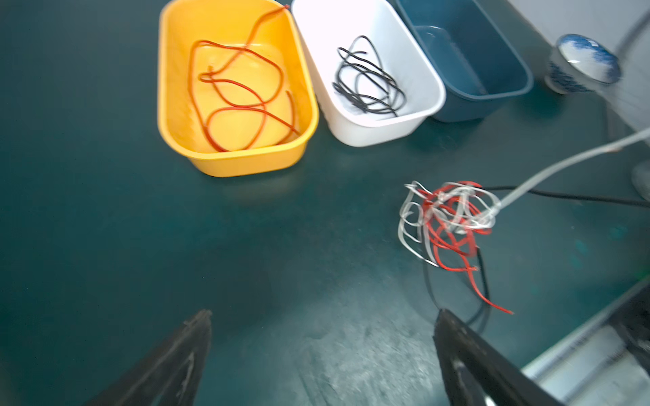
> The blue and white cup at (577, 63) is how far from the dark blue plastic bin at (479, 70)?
About 21.7 centimetres.
